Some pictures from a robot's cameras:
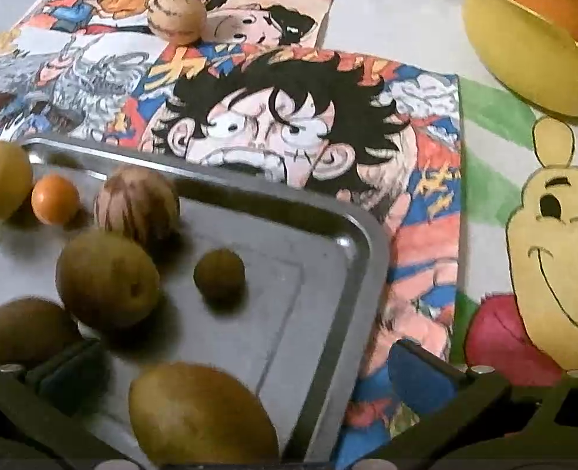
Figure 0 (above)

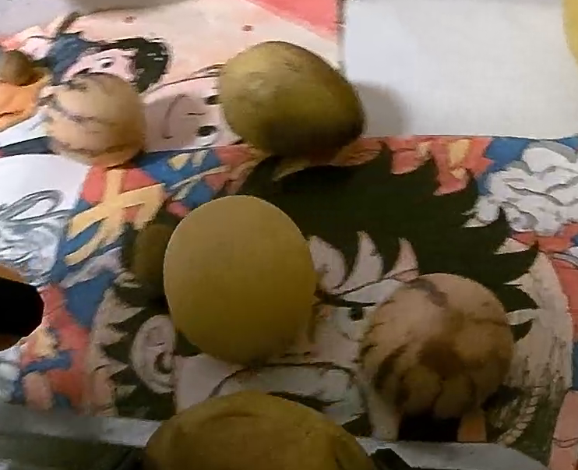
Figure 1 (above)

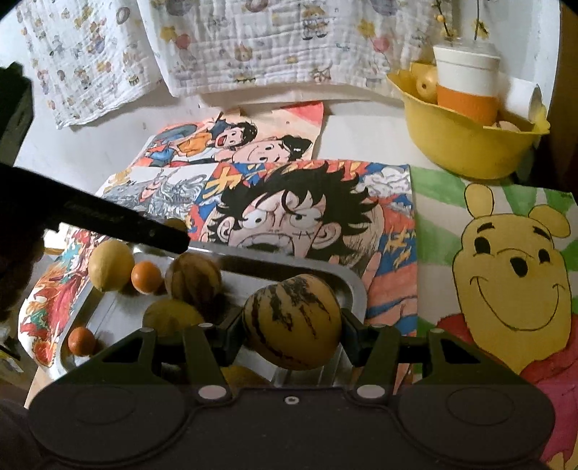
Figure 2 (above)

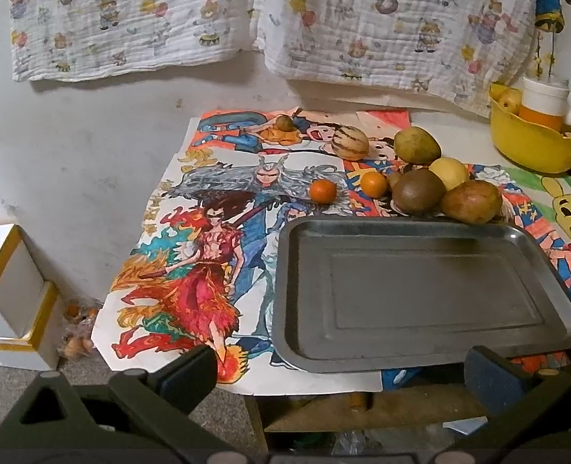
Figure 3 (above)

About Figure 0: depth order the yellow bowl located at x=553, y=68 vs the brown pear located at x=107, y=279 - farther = yellow bowl
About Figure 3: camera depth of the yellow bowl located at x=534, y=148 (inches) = 20.1
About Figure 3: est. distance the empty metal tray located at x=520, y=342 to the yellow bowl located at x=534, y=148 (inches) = 14.2
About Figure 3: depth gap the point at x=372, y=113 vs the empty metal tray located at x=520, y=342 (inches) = 14.6
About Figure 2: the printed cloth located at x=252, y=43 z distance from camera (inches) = 12.7
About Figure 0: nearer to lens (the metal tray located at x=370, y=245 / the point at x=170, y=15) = metal tray located at x=370, y=245
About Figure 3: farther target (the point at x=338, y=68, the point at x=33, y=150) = point at x=33, y=150
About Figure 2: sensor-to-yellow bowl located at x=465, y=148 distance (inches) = 9.0
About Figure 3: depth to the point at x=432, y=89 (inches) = 24.2
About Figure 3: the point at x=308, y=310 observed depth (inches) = 13.7
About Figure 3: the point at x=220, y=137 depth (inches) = 23.8
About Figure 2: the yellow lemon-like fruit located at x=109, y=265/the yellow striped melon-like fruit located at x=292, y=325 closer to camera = yellow striped melon-like fruit
